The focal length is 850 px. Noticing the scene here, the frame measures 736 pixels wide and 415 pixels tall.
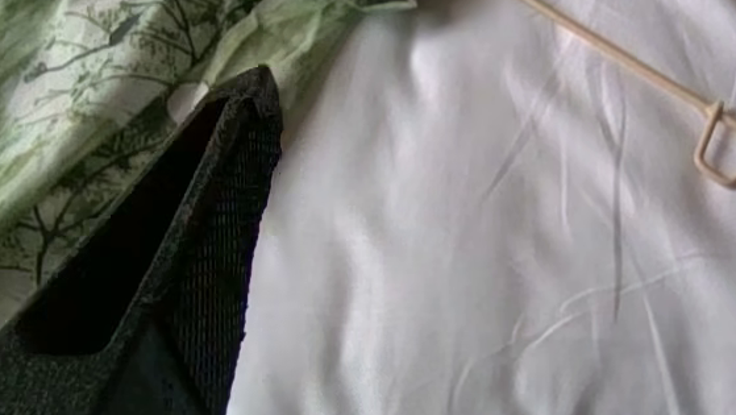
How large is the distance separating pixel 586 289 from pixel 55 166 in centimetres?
20.9

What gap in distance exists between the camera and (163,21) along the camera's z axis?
386 mm

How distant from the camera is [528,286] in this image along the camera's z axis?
318 mm

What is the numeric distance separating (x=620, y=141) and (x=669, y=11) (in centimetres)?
7.0

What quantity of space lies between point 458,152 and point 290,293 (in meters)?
0.08

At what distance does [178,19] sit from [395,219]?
134 mm

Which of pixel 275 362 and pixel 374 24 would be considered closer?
pixel 275 362

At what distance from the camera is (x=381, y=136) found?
36.0 cm

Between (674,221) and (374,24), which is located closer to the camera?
(674,221)

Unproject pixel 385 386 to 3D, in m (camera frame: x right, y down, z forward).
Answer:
(0.008, 0.063, 0.315)

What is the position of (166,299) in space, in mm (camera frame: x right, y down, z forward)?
(-18, 8, 87)

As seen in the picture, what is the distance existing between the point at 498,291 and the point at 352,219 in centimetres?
6.5

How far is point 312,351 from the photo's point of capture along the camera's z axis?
1.073 feet

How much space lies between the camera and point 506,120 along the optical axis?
0.35 metres

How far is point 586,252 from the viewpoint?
1.044ft

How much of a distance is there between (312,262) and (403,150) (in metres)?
0.06

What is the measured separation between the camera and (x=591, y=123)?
1.121ft

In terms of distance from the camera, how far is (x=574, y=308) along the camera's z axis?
1.017 ft

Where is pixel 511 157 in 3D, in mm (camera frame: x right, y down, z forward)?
(58, -20, 343)

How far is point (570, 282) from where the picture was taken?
12.38 inches
